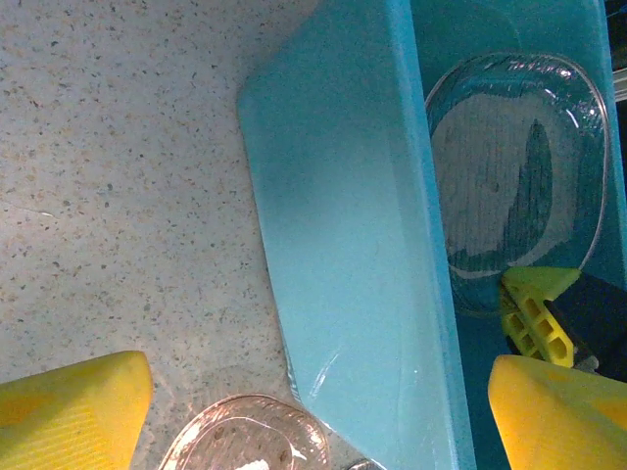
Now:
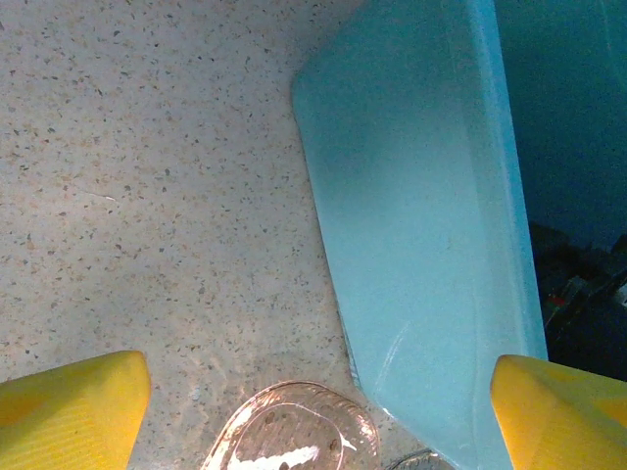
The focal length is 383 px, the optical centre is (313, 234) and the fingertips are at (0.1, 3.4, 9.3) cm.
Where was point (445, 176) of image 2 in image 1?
[373, 195]
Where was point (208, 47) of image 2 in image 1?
[153, 61]
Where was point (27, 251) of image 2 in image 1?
out of view
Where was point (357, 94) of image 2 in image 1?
[299, 114]
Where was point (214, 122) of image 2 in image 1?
[159, 137]
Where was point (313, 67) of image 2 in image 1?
[260, 83]
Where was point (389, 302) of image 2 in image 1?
[325, 315]
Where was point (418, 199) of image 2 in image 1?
[355, 216]
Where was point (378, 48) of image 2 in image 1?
[318, 73]
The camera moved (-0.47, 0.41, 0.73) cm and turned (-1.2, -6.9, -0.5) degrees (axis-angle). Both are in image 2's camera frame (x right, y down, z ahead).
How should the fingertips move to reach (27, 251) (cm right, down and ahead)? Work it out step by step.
Match in image 1: out of view, so can't triangulate
Estimated depth: about 21.7 cm
Right of the camera: about -16.4 cm
Down from the camera: about 1.0 cm
From the fingertips = (right, down, depth) - fingertips = (-16.4, 1.0, 21.7) - (0.1, 3.4, 9.3) = (-16.5, -2.4, 12.4) cm
Is that point where the fingertips would close? no
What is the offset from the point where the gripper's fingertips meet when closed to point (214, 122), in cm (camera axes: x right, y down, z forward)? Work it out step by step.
Match in image 1: (159, 137)
Lens distortion: small
Without the rotation = (159, 137) rotated by (1.2, 6.9, 0.5) degrees = (211, 131)
Shift in y = 131 - 122 = 9 px, too small to triangulate
Estimated depth: about 26.7 cm
Right of the camera = (x - centre x) * depth / focal length = (214 - 313) * 26.7 / 383 = -6.9 cm
Down from the camera = (y - centre y) * depth / focal length = (122 - 234) * 26.7 / 383 = -7.8 cm
From the fingertips = (right, down, depth) - fingertips = (-6.9, -7.8, 26.7) - (0.1, 3.4, 9.3) = (-7.0, -11.2, 17.4) cm
Is that point where the fingertips would close? no
